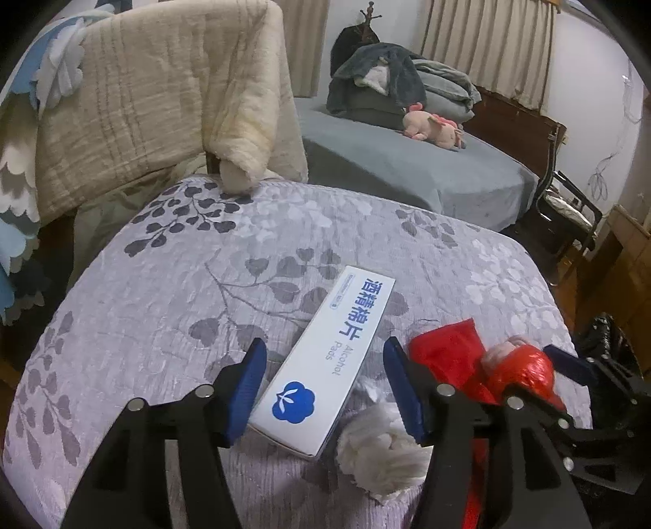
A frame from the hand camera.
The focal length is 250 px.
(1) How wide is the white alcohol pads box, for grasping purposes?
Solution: 39 millimetres
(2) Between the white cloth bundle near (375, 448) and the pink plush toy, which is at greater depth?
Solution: the pink plush toy
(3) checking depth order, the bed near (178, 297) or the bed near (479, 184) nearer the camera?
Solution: the bed near (178, 297)
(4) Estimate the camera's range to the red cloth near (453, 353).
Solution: 163 millimetres
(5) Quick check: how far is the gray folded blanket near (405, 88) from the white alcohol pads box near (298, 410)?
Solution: 1387 millimetres
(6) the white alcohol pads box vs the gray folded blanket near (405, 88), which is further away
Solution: the gray folded blanket
